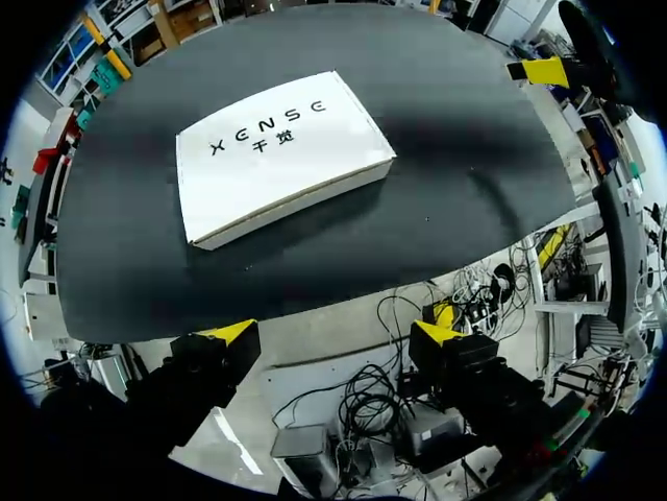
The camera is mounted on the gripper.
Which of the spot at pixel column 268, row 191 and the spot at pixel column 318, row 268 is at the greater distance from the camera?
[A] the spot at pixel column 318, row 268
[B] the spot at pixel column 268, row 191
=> A
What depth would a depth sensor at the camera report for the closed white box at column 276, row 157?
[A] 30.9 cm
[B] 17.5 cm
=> B
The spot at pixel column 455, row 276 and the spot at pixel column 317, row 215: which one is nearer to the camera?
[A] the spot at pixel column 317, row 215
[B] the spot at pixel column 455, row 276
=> A
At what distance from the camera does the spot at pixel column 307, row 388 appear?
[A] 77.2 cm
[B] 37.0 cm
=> A
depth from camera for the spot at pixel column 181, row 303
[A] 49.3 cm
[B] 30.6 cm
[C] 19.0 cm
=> C
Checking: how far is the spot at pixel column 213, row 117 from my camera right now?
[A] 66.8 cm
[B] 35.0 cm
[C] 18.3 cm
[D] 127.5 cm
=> C
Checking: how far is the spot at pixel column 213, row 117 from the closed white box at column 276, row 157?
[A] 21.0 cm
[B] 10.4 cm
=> B
